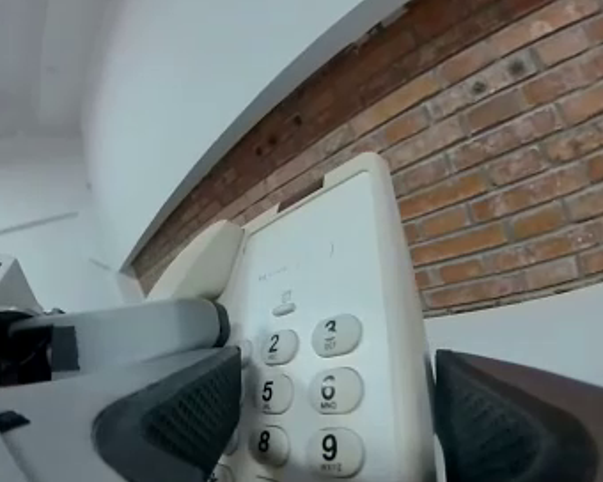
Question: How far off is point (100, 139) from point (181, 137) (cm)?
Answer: 152

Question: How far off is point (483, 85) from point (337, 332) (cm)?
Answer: 59

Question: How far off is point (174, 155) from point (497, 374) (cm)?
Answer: 116

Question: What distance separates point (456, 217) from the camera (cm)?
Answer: 53

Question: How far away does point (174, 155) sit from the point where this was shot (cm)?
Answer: 100

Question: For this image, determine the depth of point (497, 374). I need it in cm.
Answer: 6

